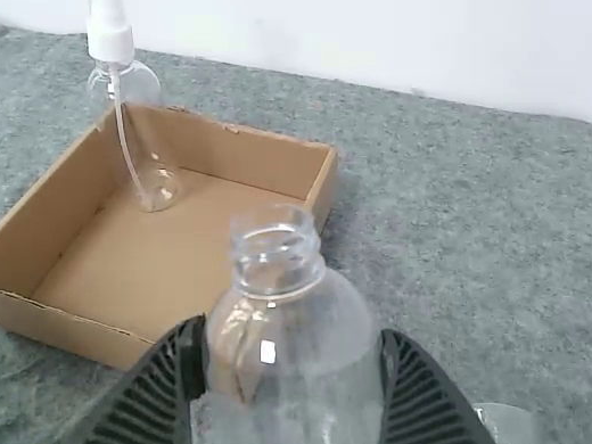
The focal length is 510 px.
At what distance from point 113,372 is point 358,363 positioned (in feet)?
0.772

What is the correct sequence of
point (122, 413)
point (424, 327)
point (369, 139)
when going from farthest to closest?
point (369, 139) → point (424, 327) → point (122, 413)

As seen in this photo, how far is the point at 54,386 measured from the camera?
12.35 inches

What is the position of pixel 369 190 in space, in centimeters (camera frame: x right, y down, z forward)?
(6.3, -2.7, 43.8)

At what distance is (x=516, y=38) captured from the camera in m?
0.464

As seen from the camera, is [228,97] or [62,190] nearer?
[62,190]

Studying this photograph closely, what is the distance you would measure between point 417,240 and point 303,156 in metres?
0.113

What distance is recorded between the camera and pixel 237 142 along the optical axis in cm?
40.3

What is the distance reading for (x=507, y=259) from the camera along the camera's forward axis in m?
0.393

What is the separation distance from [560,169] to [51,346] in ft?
1.418

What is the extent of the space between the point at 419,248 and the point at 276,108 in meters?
0.214

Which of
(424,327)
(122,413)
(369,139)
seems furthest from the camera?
(369,139)

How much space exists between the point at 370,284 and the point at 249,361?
255 millimetres

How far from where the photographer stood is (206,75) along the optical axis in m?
0.563

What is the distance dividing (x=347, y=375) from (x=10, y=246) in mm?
282

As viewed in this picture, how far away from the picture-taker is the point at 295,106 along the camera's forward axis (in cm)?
52.0

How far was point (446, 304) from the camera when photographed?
1.190ft

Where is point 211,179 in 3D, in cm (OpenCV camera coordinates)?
(-7.2, -3.6, 43.7)

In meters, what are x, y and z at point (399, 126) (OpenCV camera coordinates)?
(0.099, -0.091, 0.493)

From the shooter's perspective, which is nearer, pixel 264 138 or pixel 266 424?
pixel 266 424

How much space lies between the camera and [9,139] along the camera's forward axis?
1.598 ft

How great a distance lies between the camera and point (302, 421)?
13.0 cm
